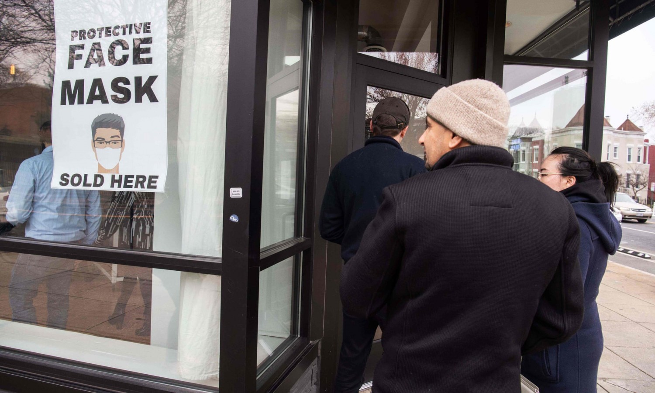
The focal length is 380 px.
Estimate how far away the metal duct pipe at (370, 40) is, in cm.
335.7
